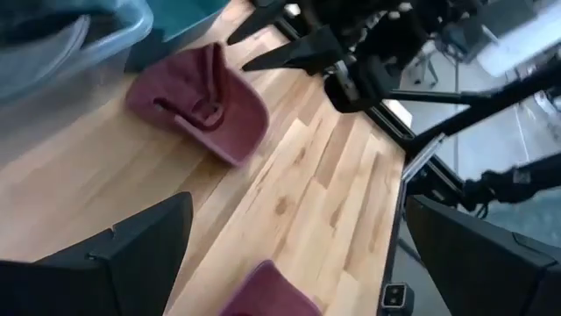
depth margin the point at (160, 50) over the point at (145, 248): 344 millimeters.
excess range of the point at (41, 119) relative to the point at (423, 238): 236 millimeters.
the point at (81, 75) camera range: 302 millimeters.
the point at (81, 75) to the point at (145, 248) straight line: 312 millimeters.
